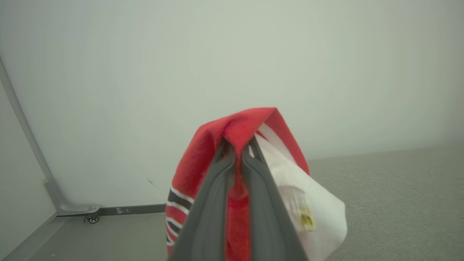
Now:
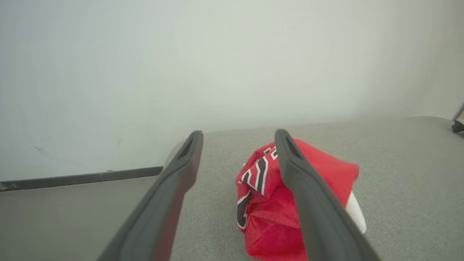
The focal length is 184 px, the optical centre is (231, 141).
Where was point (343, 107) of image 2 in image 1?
[419, 136]
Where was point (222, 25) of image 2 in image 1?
[286, 76]
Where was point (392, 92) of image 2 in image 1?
out of view
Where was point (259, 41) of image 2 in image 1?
[320, 84]
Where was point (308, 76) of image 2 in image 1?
[373, 109]
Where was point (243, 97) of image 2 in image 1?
[307, 132]
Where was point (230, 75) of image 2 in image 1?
[294, 114]
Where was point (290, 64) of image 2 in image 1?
[352, 99]
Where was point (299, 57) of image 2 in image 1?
[361, 93]
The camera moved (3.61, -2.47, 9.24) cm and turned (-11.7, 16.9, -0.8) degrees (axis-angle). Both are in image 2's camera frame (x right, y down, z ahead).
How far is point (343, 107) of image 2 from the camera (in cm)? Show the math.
Same point in image 1: (419, 136)
Lens distortion: too large to triangulate
Depth by eye ≈ 81.7 cm
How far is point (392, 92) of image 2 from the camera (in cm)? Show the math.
Same point in image 1: out of view, so can't triangulate
Depth by eye ≈ 82.6 cm
